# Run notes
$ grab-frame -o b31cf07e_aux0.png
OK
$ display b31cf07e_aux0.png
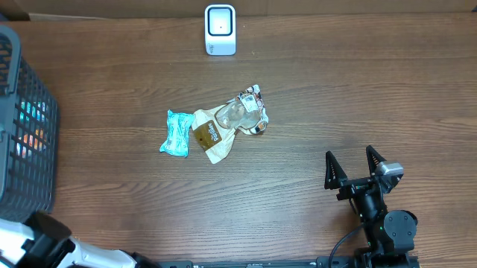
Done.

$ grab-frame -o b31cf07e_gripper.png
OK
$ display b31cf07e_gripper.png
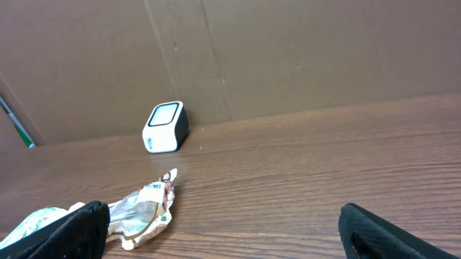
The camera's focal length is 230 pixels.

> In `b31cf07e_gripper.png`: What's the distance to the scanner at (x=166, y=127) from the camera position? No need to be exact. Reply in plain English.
The camera is 22 inches from the scanner at (x=166, y=127).
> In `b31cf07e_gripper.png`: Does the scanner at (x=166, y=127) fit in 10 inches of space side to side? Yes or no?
yes
